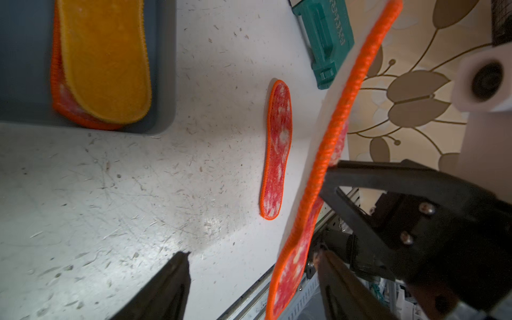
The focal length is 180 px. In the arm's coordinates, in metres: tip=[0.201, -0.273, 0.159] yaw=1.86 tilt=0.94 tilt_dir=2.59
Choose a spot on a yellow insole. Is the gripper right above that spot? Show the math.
Yellow insole: at (105, 63)
Spot straight below the gripper: (160, 217)
Offset right in the image ≈ -0.057 m
Offset up in the image ≈ 0.134 m
Image right, in the arm's axes = (cos(yaw), sin(yaw)) = (cos(1.86), sin(1.86)) = (-0.285, 0.958)
Image up, in the arm's axes = (-sin(yaw), cos(yaw)) = (-0.958, -0.285)
Move = offset right × image right + offset up × image up = -0.057 × (-0.285, 0.958) + 0.134 × (-0.958, -0.285) = (-0.112, -0.093) m
Target = tip + move = (0.201, -0.273) + (-0.112, -0.093) = (0.089, -0.366) m
Distance to move = √((-0.112)² + (-0.093)²) = 0.146 m
Lined up (within 0.02 m)? 0.146 ≥ 0.02, so no
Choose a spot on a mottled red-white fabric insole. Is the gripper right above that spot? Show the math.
Mottled red-white fabric insole: at (280, 126)
Spot straight below the gripper: (160, 217)
Offset right in the image ≈ 0.198 m
Offset up in the image ≈ 0.132 m
Image right, in the arm's axes = (cos(yaw), sin(yaw)) = (cos(1.86), sin(1.86)) = (-0.285, 0.958)
Image up, in the arm's axes = (-sin(yaw), cos(yaw)) = (-0.958, -0.285)
Move = offset right × image right + offset up × image up = 0.198 × (-0.285, 0.958) + 0.132 × (-0.958, -0.285) = (-0.183, 0.152) m
Target = tip + move = (0.201, -0.273) + (-0.183, 0.152) = (0.018, -0.121) m
Distance to move = √((-0.183)² + 0.152²) = 0.238 m
Lined up (within 0.02 m)? 0.238 ≥ 0.02, so no
